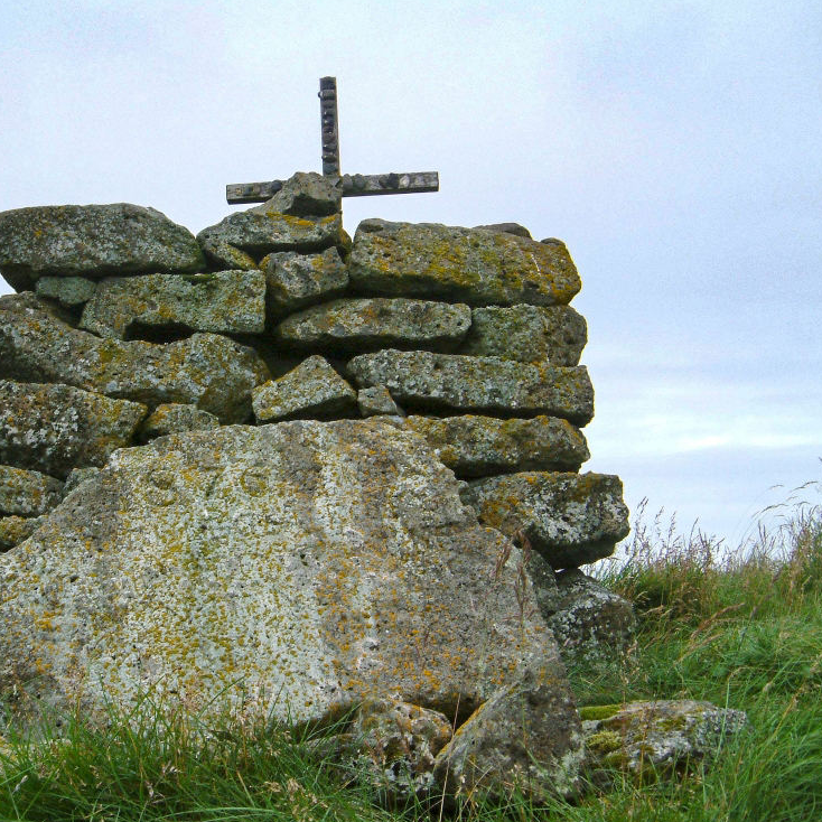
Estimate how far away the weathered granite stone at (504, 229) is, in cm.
514.1
